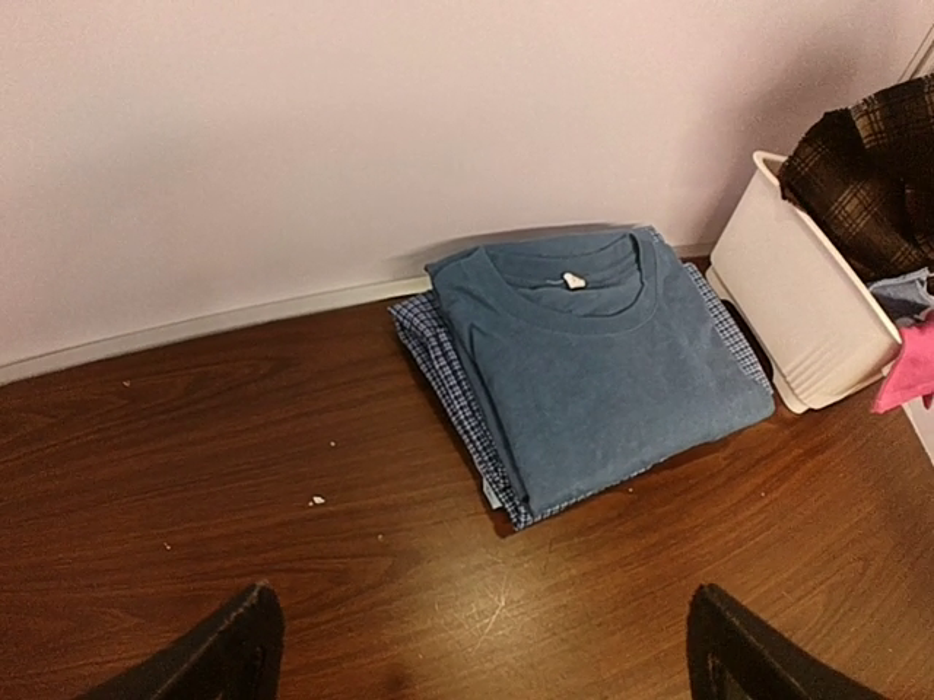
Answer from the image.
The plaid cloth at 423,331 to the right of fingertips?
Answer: No
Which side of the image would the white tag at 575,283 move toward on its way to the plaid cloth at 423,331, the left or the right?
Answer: left
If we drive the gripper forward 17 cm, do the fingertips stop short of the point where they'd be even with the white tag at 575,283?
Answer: Yes
